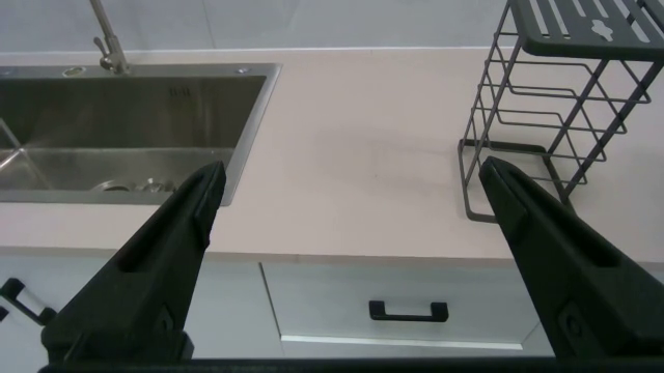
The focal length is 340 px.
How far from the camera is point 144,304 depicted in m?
0.07

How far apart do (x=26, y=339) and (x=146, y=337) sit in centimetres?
75.6

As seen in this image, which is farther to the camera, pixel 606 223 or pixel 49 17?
pixel 49 17

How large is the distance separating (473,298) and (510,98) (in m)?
0.37

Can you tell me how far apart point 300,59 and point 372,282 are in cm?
52.2

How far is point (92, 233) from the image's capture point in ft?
1.22

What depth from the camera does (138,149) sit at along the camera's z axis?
2.504ft

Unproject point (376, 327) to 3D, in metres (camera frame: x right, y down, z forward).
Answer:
(0.065, 0.195, 0.483)

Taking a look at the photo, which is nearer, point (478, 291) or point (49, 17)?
point (478, 291)

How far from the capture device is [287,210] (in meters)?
0.39

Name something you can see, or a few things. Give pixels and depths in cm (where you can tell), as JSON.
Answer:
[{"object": "rack", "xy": [561, 104]}, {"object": "black handle", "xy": [409, 317], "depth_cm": 43.7}]

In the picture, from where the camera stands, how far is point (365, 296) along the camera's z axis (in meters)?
0.42

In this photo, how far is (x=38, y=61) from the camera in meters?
0.76

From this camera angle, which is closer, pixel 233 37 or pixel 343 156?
pixel 343 156

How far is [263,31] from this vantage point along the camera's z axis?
75.1 cm

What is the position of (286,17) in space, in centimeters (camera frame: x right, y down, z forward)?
(-9.4, -37.7, 73.1)

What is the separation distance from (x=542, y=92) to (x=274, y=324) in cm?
59.3

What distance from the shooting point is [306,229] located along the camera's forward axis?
36.7 cm
